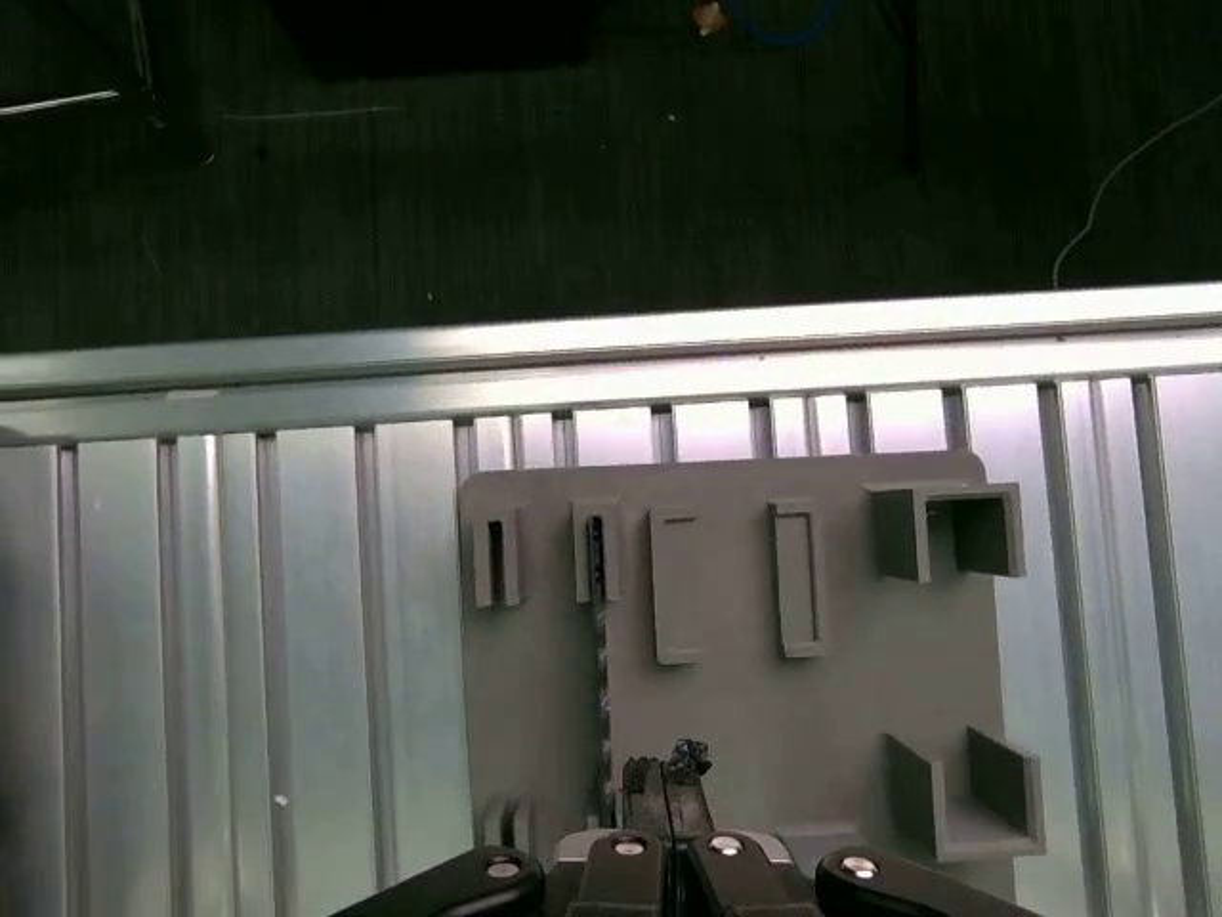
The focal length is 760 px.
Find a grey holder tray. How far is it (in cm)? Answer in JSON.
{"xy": [799, 602], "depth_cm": 28.5}
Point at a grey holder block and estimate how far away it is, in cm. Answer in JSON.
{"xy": [969, 524], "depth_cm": 28.5}
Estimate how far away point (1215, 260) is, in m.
1.169
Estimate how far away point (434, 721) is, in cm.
29.5
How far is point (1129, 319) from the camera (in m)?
0.310
